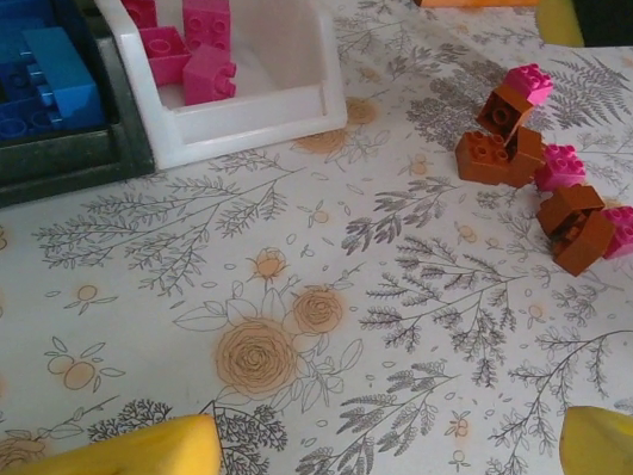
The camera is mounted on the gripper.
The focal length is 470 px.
Q: If the pink brick at (208, 72) is dragged toward the orange-brown brick at (508, 109), which side of the pink brick at (208, 72) leads, left or right?
A: right
Q: Suppose the pink brick at (208, 72) leans over sideways onto the orange-brown brick at (508, 109). Which side of the pink brick at (208, 72) should be propped, right or left, camera's view?
A: right
Q: When laying out callouts, which side of the pink lego at (205, 12), left or right, is nearer the gripper?
A: right
Q: In the camera's view, which direction should the gripper travel to reach the pink lego at (205, 12), right or left?
A: left
